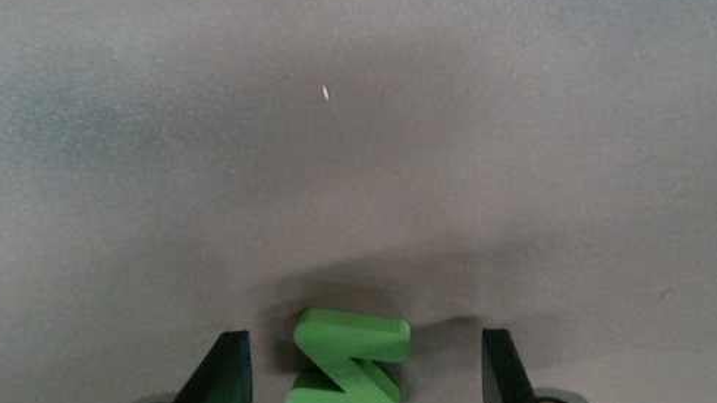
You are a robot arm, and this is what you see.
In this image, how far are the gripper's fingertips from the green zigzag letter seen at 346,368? 0.009 m
